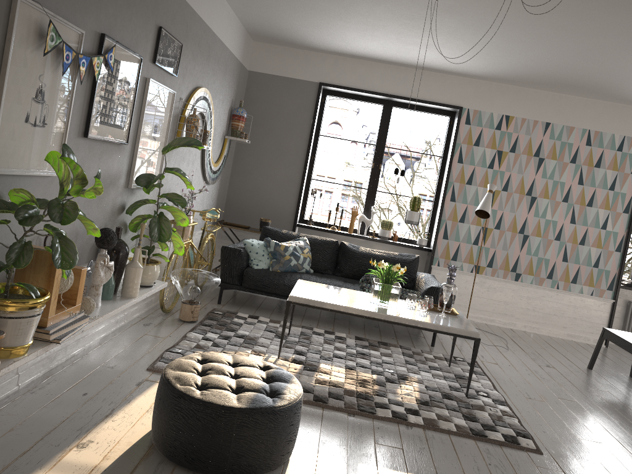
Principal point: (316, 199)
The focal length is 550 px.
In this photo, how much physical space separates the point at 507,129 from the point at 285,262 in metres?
3.35

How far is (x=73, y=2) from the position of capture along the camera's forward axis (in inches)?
111

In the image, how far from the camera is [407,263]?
585 centimetres

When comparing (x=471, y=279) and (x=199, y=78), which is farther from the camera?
(x=471, y=279)

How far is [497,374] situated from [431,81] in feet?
12.1

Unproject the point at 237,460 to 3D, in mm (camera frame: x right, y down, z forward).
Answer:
(-346, 1156, 2423)

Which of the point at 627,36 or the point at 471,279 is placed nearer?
the point at 627,36

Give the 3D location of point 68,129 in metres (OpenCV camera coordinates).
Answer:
(-1.33, -0.38, 2.94)

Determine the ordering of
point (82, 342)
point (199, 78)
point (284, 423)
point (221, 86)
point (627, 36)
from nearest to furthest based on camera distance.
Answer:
1. point (284, 423)
2. point (82, 342)
3. point (627, 36)
4. point (199, 78)
5. point (221, 86)

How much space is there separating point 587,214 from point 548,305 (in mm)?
1236

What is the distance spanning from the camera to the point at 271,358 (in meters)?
4.06

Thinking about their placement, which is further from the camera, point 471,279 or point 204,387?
point 471,279

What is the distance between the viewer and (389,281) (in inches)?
173

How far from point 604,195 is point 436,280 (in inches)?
108

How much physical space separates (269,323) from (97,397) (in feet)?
7.34

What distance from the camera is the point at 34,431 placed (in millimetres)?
2544

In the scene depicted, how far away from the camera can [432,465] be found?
115 inches

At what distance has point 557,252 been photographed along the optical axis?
6839 millimetres

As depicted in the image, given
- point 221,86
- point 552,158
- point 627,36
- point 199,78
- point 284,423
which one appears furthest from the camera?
point 552,158

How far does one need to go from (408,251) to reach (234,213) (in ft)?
7.70

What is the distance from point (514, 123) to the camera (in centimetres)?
684

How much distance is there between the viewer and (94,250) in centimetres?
360

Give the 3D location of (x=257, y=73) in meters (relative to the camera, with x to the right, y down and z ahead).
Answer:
(-0.75, -1.63, 7.03)
